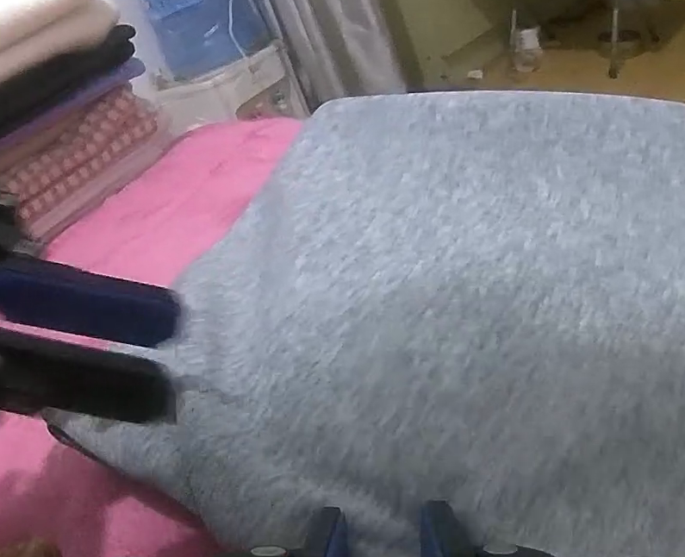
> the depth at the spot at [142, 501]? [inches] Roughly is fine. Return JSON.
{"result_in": 9}
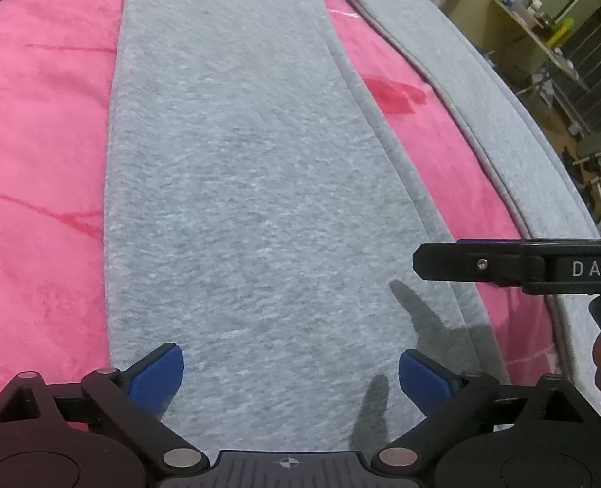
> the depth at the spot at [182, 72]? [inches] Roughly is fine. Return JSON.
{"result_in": 8}
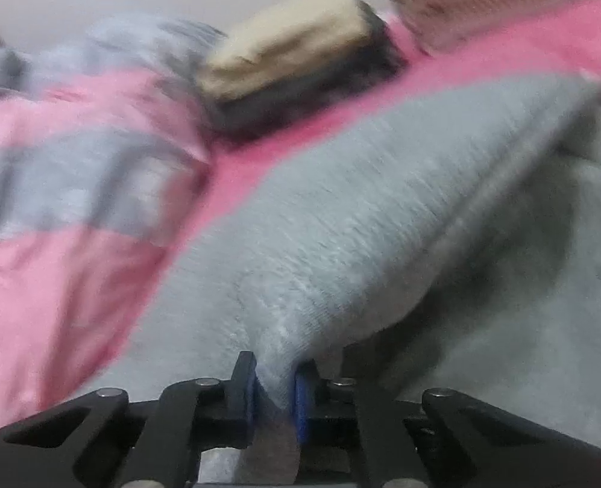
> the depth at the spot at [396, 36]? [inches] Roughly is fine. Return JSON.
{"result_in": 22}
